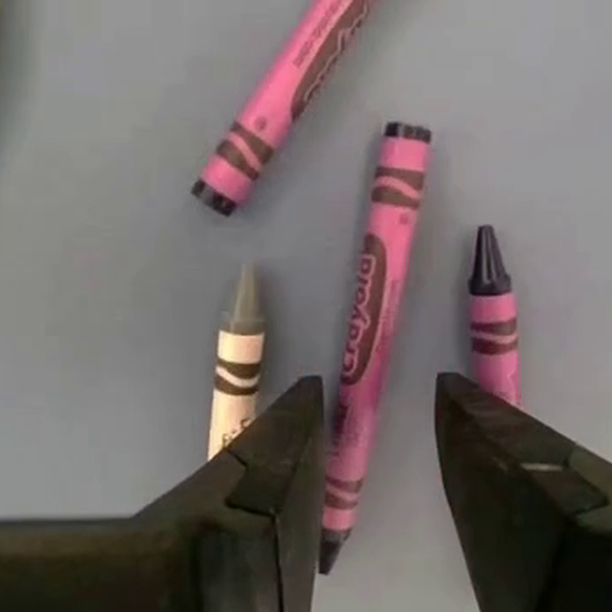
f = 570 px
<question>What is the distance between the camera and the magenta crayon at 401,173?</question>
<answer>Around 10.1cm.</answer>
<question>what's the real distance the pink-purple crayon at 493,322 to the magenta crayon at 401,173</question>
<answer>Around 3.3cm.</answer>
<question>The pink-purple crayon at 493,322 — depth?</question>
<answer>Around 10.7cm.</answer>
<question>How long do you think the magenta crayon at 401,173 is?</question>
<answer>Around 9.2cm.</answer>
